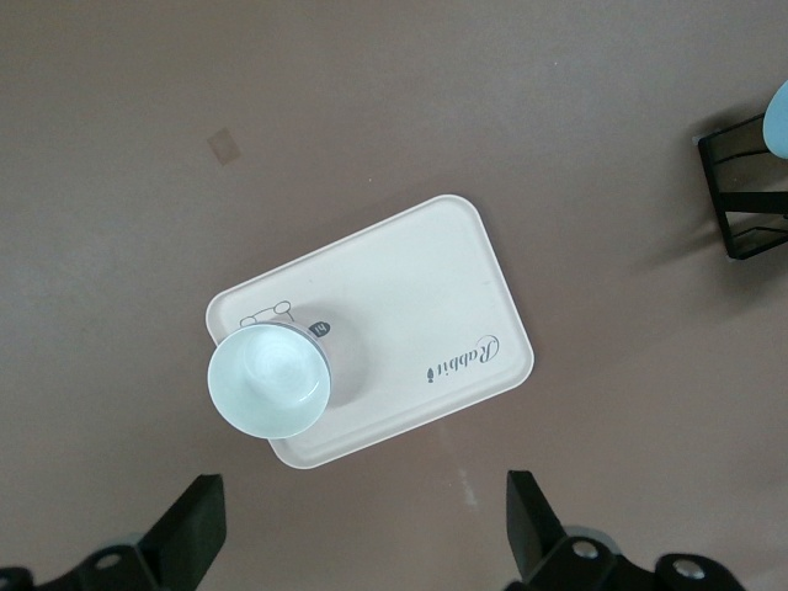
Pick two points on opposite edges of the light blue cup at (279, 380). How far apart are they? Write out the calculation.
Actual span ≈ 11.7 cm
Edge pixels: (208, 380), (330, 380)
Span in pixels = 330 - 208 = 122 px
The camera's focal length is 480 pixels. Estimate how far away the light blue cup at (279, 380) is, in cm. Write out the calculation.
Distance = focal length × actual span / span in pixels = 480 × 11.7 / 122 = 46.0 cm
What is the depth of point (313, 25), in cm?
44.3
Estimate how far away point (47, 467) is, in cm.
54.7
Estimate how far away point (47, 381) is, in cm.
52.3
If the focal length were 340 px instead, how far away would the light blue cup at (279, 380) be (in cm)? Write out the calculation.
Distance = focal length × actual span / span in pixels = 340 × 11.7 / 122 = 32.6 cm
